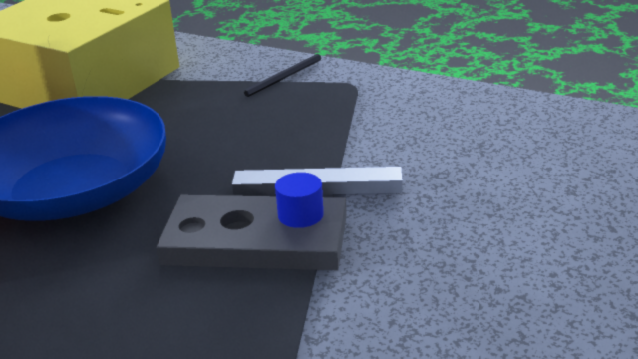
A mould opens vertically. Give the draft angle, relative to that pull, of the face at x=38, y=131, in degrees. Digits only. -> 44
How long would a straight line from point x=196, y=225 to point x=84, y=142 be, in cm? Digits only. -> 14.2
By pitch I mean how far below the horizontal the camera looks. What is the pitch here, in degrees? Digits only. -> 32
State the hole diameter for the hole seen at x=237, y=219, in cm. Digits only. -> 2.0
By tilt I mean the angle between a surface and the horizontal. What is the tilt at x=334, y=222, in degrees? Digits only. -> 0
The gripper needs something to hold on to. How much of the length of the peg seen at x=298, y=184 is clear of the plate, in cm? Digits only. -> 2.1
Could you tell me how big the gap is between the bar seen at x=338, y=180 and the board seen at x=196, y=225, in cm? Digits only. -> 1.8
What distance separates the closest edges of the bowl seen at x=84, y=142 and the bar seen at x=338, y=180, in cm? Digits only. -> 4.7
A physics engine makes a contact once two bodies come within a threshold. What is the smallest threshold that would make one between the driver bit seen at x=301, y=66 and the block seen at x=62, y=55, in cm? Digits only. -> 8.2
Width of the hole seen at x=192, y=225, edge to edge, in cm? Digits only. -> 1.5
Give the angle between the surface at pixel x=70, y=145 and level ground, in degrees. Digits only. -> 25
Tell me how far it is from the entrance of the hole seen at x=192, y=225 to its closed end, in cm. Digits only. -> 0.4
